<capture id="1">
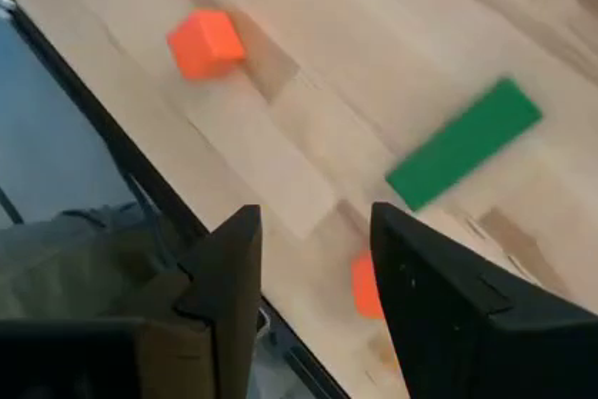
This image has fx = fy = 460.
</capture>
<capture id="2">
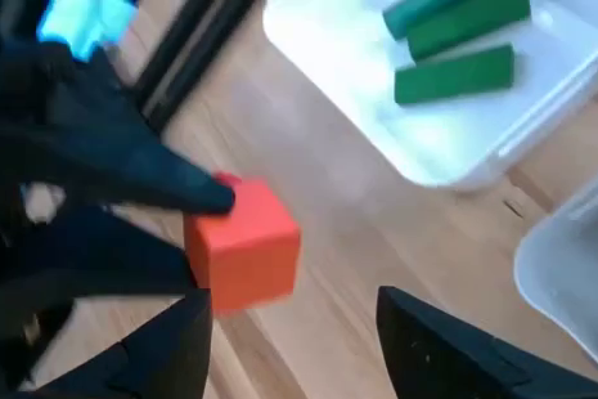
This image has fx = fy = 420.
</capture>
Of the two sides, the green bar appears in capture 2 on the right.
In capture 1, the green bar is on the right.
